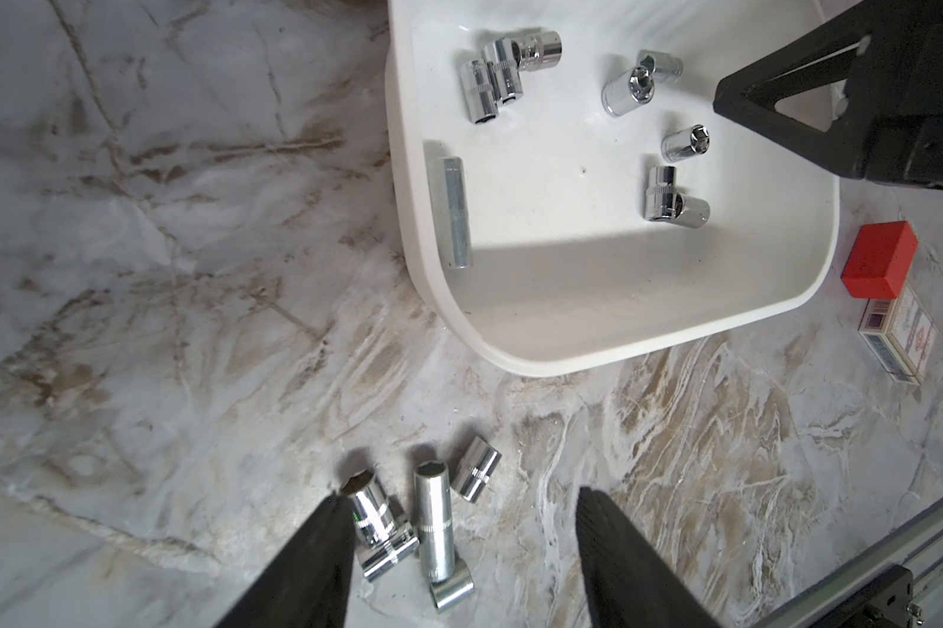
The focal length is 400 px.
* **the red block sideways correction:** 34.3 centimetres to the right
